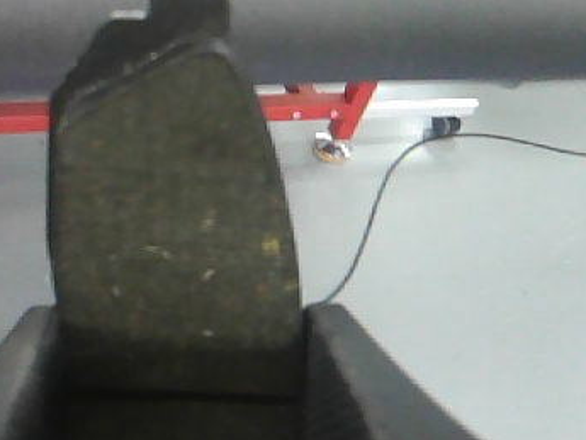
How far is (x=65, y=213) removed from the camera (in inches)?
4.49

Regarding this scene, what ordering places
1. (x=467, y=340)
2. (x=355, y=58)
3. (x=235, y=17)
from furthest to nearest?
(x=467, y=340)
(x=355, y=58)
(x=235, y=17)

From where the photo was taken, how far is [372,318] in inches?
63.60

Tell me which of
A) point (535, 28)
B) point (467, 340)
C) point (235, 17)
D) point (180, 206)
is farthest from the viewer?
point (467, 340)

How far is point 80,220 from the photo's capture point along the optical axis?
0.375ft

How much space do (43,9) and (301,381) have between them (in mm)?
527

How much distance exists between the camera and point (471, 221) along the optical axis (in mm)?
1871

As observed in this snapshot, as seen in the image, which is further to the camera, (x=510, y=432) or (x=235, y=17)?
(x=510, y=432)

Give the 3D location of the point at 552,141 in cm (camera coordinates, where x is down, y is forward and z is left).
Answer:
(-19.4, 213.7, -62.5)

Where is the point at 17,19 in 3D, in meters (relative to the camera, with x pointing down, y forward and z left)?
(-0.143, 0.575, 0.197)

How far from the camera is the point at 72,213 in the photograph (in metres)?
0.114

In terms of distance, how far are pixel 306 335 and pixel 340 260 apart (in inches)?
62.01

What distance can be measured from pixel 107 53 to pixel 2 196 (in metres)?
1.526

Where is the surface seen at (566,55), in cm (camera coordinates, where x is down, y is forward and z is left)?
(-14.7, 77.2, -23.9)

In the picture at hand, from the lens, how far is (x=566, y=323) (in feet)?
5.753

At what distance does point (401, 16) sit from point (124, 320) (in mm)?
604

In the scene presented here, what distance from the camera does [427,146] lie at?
200.5 cm

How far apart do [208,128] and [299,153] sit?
175.9 cm

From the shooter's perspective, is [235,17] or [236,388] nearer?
[236,388]

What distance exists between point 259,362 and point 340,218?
1.655 m

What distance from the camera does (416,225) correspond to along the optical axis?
182.1 centimetres

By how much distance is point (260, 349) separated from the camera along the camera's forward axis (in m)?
0.118

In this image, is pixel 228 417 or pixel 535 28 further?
pixel 535 28
